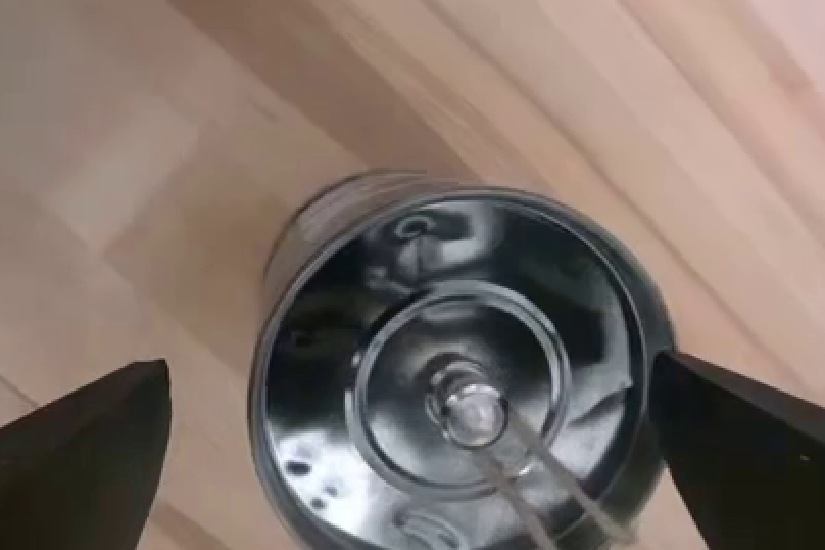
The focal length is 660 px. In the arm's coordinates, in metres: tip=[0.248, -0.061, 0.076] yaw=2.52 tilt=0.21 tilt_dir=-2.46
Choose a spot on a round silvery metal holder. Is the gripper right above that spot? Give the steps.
Round silvery metal holder: pixel (458, 397)
Where the gripper would land: (411, 363)
Error right in the image ≈ 0.007 m
Error up in the image ≈ -0.005 m
Image right, in the arm's axes = (cos(yaw), sin(yaw)) = (cos(2.52), sin(2.52)) = (-0.813, 0.582)
Image up, in the arm's axes = (-sin(yaw), cos(yaw)) = (-0.582, -0.813)
Move = error right · image right + error up · image up = 0.007 · (-0.813, 0.582) + (-0.005) · (-0.582, -0.813) = (-0.003, 0.008) m
Target = tip + move = (0.248, -0.061) + (-0.003, 0.008) = (0.245, -0.053) m
Length of the move = √((-0.003)² + 0.008²) = 0.009 m
Lined up (within 0.02 m)? 0.009 < 0.02, so yes
